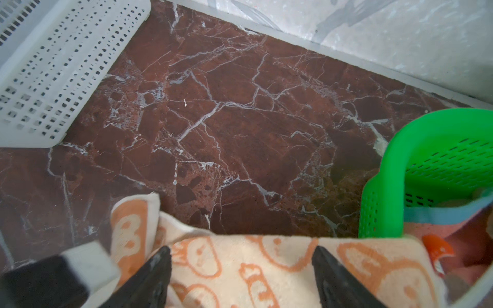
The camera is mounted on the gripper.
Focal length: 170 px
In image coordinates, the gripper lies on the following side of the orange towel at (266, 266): left.
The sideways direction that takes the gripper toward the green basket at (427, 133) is right.
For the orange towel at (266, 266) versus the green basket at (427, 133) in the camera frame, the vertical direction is down.
